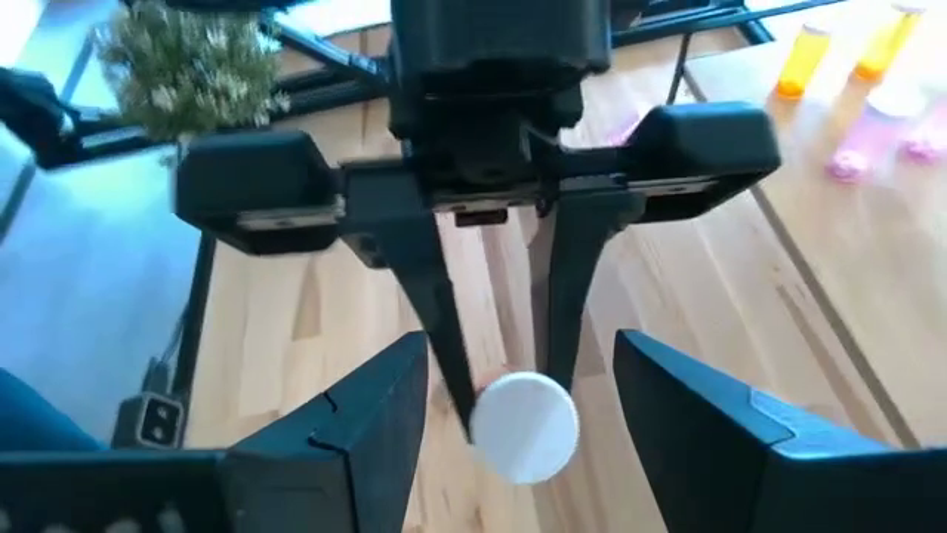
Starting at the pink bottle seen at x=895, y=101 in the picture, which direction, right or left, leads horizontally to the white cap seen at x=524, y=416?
left
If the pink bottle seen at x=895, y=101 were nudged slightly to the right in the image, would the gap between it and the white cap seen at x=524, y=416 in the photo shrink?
no
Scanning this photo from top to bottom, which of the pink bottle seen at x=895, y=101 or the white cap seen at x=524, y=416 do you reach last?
the white cap
